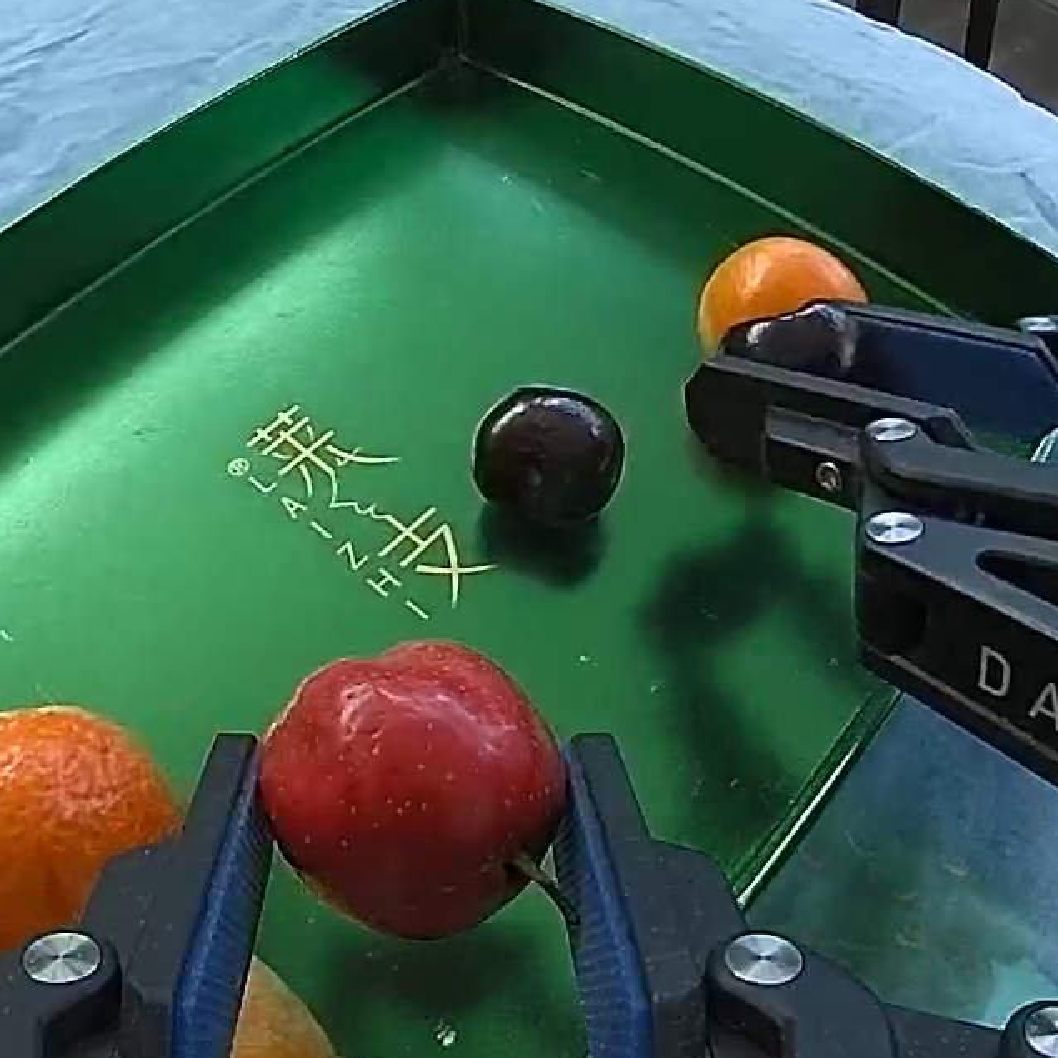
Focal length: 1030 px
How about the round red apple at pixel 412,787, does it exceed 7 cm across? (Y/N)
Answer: N
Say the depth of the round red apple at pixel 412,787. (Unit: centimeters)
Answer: Approx. 10.0 cm
